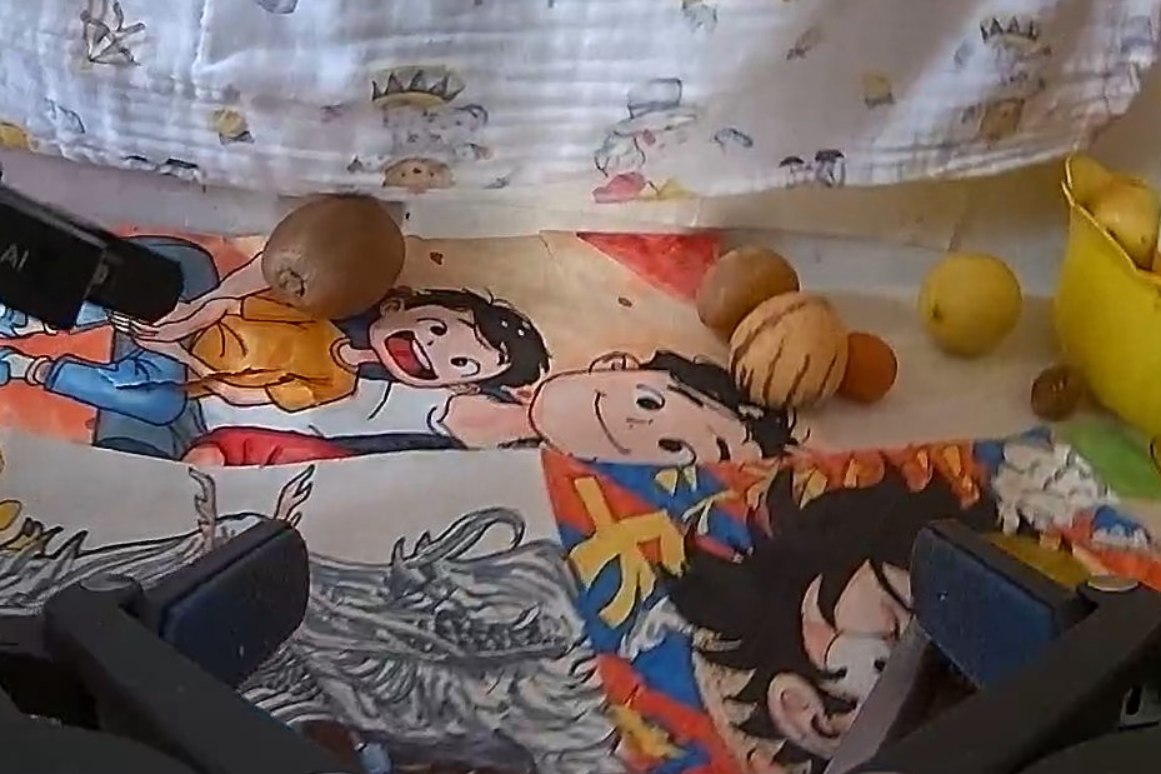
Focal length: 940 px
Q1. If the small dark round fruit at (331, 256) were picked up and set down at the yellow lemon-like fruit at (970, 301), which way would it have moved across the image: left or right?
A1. right

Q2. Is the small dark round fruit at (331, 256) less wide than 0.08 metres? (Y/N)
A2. Y

